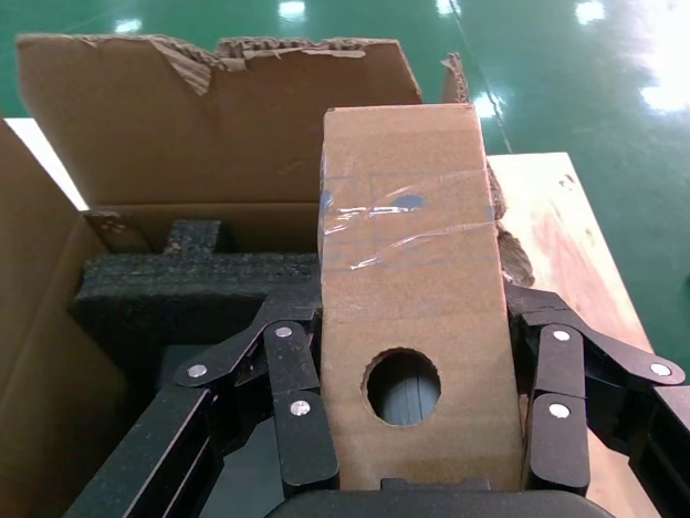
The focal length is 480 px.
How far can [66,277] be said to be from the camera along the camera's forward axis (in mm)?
389

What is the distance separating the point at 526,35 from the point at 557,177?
0.743 meters

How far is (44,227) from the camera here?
367mm

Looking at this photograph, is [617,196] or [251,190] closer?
[251,190]

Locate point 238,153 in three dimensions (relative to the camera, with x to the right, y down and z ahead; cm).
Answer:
(-7.9, -7.9, 36.9)

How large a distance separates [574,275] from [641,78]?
975mm

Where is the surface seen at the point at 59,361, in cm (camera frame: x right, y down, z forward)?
(-21.5, 7.7, 37.7)

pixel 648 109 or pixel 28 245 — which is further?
pixel 648 109

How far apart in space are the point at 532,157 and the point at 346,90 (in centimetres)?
126.1

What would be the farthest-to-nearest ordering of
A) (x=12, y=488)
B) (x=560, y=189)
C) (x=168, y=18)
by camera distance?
(x=168, y=18) > (x=560, y=189) > (x=12, y=488)

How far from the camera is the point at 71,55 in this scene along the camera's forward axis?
314mm

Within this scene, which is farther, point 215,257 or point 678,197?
point 678,197

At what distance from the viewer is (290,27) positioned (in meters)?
1.861

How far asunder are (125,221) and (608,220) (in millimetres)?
1351

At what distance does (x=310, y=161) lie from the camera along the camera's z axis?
374mm

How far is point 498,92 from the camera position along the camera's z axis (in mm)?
1648

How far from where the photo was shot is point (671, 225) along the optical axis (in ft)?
4.466

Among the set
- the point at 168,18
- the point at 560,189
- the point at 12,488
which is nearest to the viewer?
the point at 12,488

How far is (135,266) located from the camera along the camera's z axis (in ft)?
1.277

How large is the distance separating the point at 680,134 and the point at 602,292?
2.545ft

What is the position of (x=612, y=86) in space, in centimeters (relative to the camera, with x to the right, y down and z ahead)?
(96.0, -61.9, 166.4)

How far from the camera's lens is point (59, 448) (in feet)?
1.216

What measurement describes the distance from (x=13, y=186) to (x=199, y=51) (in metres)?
0.155
